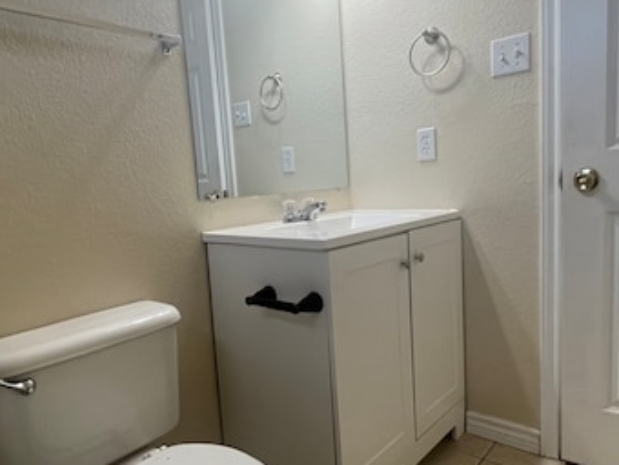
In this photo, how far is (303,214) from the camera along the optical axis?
1527mm

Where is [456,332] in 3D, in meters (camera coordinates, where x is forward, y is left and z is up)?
(1.58, -0.49, -0.33)

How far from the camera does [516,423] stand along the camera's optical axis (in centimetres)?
158

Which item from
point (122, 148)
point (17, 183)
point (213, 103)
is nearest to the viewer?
point (17, 183)

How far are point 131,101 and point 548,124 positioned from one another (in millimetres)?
1158

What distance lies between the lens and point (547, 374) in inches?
58.4

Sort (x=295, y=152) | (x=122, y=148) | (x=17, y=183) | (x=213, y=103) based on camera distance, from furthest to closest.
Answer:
(x=295, y=152)
(x=213, y=103)
(x=122, y=148)
(x=17, y=183)

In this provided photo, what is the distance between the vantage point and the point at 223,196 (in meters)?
1.45

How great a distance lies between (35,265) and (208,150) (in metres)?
0.57

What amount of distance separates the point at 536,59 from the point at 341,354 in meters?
1.02

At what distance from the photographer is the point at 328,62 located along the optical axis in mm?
1781

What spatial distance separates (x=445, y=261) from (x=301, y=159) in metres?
0.62

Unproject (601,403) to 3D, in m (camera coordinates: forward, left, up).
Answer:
(1.40, -0.86, -0.50)

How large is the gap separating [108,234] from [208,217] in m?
0.31

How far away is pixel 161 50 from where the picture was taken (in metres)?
1.27

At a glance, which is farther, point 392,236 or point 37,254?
point 392,236

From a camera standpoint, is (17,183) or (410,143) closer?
(17,183)

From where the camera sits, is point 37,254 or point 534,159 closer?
point 37,254

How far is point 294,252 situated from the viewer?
1.11 m

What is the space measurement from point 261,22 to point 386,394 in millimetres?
1229

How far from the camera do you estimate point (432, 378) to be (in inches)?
57.2

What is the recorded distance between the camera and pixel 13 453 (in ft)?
2.90

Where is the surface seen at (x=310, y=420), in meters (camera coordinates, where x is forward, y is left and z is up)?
(1.16, 0.00, -0.46)
